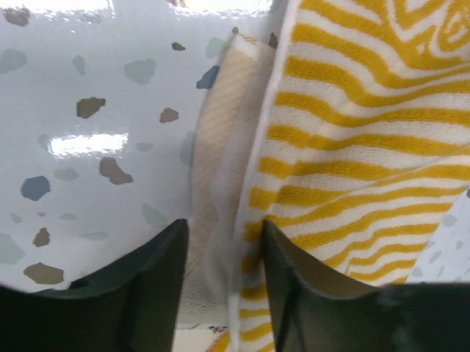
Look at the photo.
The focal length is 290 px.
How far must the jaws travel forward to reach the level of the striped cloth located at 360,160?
0.028 meters
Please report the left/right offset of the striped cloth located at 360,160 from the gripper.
0.073 meters to the right
